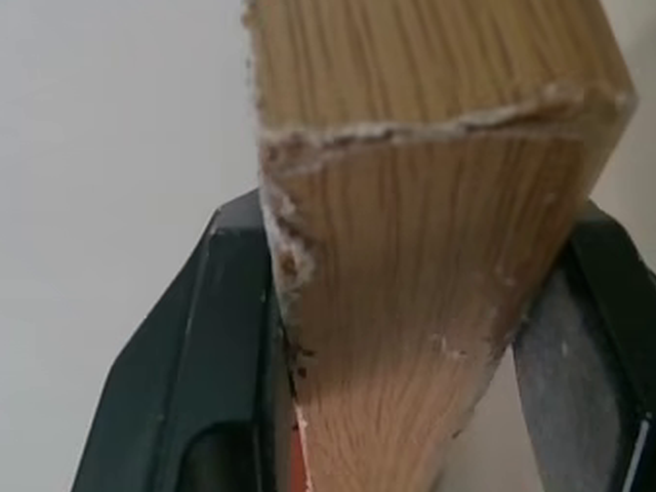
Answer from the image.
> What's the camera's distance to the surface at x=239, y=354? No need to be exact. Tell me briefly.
About 0.07 meters.
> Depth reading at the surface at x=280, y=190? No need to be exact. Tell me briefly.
Approximately 0.06 meters.
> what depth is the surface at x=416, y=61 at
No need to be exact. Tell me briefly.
Estimated at 0.06 meters.
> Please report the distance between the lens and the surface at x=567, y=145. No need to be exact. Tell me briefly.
0.06 meters, roughly.
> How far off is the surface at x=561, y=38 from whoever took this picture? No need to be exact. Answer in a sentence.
I'd say 0.06 meters.
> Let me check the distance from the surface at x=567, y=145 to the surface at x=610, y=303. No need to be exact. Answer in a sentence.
My estimate is 0.02 meters.
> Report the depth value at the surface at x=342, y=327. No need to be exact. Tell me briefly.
Around 0.08 meters.
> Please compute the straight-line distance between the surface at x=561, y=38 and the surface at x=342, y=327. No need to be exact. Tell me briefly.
approx 0.03 meters
